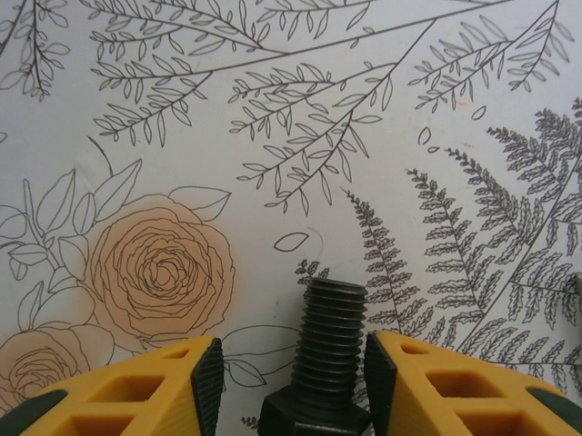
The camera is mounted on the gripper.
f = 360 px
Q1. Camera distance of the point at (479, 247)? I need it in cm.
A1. 9.9

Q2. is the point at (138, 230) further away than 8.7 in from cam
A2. nope

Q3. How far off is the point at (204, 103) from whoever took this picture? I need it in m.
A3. 0.095

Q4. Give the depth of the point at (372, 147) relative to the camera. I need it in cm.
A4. 9.7

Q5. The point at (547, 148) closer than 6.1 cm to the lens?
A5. nope

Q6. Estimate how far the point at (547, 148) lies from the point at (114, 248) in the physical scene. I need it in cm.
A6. 12.2

